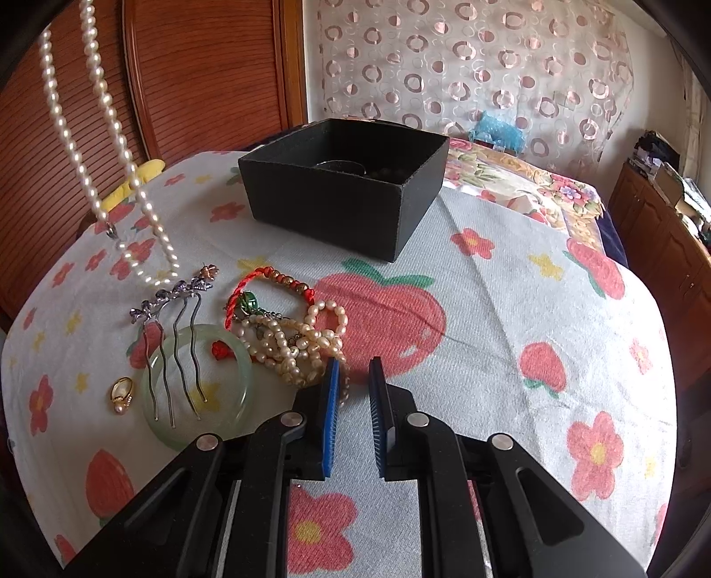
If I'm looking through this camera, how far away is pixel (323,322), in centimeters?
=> around 15cm
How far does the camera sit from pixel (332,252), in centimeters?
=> around 18cm
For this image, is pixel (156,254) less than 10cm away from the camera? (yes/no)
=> no
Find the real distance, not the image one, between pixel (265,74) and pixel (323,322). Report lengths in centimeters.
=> around 127cm
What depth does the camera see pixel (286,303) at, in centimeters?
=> around 16cm
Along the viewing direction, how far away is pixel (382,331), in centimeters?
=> around 14cm
